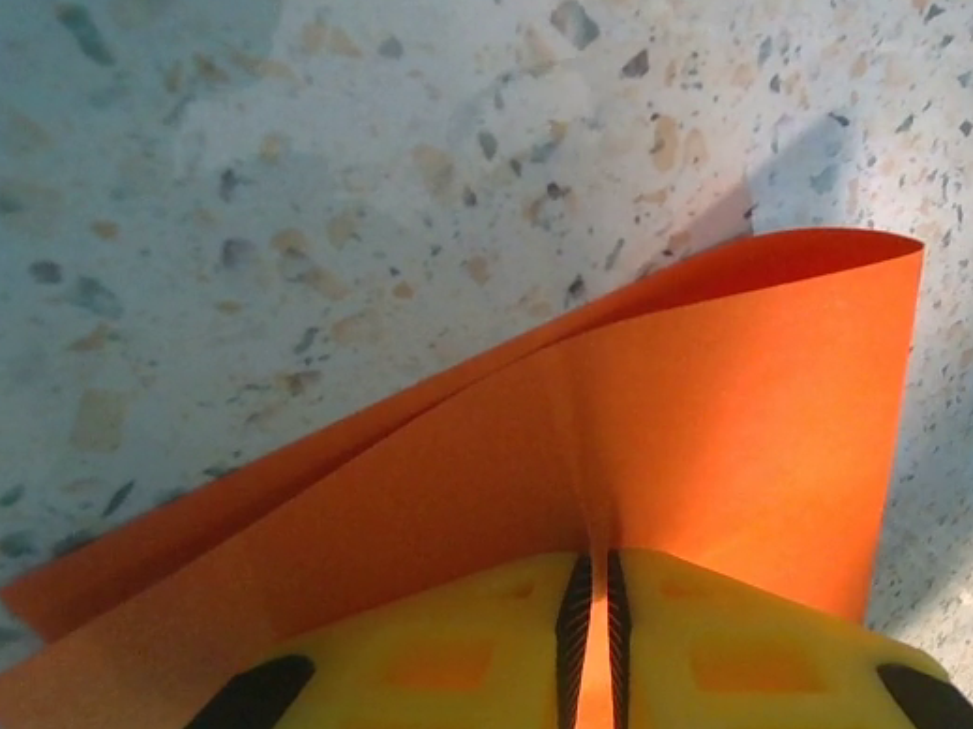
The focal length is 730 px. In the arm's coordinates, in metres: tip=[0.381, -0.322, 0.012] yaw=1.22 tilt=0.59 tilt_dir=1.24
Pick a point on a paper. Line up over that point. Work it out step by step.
Paper: at (733, 407)
Where the gripper would land: (592, 580)
Error right in the picture: about 0.018 m
Error up in the picture: about 0.021 m
Picture right, in the arm's axes = (cos(yaw), sin(yaw)) = (cos(1.22), sin(1.22)) = (0.344, 0.939)
Picture up, in the arm's axes = (-sin(yaw), cos(yaw)) = (-0.939, 0.344)
Move = error right * picture right + error up * picture up = 0.018 * (0.344, 0.939) + 0.021 * (-0.939, 0.344) = (-0.014, 0.024) m
New position = tip + move = (0.381, -0.322) + (-0.014, 0.024) = (0.367, -0.298) m
Length of the move = sqrt((-0.014)^2 + 0.024^2) = 0.028 m
Lined up before moving (within 0.02 m)? 0.028 >= 0.02, so no
